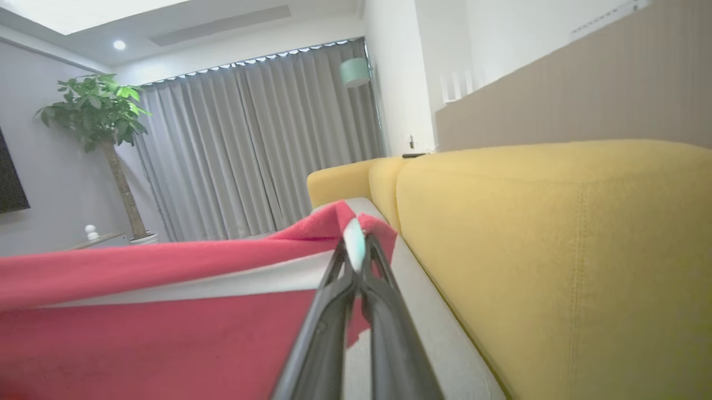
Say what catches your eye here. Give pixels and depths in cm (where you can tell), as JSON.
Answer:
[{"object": "garment", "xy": [166, 328]}, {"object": "potted plant", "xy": [99, 111], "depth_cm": 234.0}]

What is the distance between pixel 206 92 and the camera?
10.196 feet

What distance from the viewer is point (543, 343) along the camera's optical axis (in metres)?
0.387

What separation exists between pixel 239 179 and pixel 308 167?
84.7cm

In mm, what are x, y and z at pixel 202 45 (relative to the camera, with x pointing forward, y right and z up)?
(2985, -1709, 1967)

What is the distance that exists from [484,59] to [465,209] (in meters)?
1.185

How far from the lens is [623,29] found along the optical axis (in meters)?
0.464

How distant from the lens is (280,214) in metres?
3.425

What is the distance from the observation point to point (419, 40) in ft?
4.699

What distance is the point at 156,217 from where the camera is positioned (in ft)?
10.571

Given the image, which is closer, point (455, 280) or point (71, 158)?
point (455, 280)

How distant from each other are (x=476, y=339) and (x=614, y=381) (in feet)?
0.885

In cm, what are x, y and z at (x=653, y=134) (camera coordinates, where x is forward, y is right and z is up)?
(45.5, 52.1, 15.5)

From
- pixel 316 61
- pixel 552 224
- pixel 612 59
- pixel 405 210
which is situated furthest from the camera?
pixel 316 61

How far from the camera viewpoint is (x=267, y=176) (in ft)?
10.925

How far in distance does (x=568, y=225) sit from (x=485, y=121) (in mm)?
806

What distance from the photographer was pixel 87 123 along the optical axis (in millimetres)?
2313
